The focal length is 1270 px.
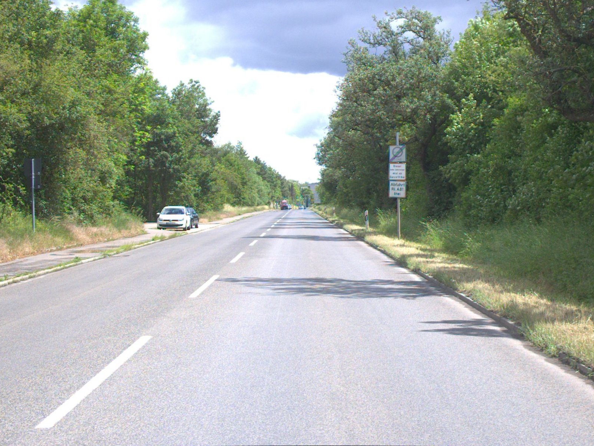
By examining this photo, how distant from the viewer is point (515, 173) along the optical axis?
1639 inches

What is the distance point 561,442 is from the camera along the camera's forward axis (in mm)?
8078

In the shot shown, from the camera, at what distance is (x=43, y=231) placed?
43018 mm

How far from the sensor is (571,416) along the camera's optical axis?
910 cm

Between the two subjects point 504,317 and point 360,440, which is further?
point 504,317

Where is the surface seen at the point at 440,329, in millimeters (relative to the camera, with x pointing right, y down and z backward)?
(1727, 1270, -15278)

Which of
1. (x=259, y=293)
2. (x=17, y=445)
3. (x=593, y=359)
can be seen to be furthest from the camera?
(x=259, y=293)

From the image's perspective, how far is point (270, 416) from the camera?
29.7ft

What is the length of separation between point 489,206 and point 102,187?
20.5m

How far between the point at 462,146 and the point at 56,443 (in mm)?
47158

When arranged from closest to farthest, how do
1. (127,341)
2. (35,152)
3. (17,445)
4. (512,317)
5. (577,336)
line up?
(17,445) → (577,336) → (127,341) → (512,317) → (35,152)

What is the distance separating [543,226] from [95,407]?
1022 inches

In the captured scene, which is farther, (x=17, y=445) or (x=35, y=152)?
(x=35, y=152)

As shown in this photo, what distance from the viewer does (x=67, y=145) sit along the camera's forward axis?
4909 cm

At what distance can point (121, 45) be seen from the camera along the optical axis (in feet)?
200

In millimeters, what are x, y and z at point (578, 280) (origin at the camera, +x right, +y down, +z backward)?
(4897, 988, -22022)

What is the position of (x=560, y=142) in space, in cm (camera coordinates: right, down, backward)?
(713, -216, -3436)

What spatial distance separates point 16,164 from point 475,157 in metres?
17.3

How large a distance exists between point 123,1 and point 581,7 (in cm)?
4396

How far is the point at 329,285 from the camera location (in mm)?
22736

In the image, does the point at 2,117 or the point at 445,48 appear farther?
the point at 445,48

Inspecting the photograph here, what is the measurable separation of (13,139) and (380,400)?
36.7 meters

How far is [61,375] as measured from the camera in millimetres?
11238
